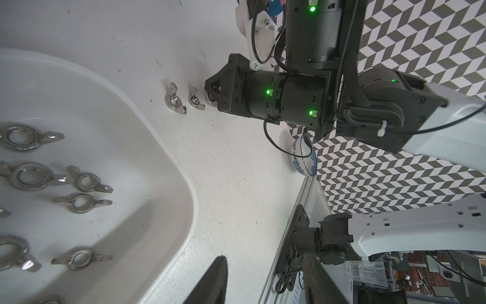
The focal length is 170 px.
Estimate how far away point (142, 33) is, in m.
0.217
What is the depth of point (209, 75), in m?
0.297
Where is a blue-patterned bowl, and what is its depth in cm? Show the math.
Position in the image: (304, 165)
Edge pixels: (292, 144), (315, 174)
Apparent size = √((315 − 292)² + (174 − 144)²) = 38 px
Physical size ≈ 10.7 cm
Distance from the camera = focal length × physical size ÷ apparent size = 170 × 10.7 ÷ 38 = 47.9 cm
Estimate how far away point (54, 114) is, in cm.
13.7
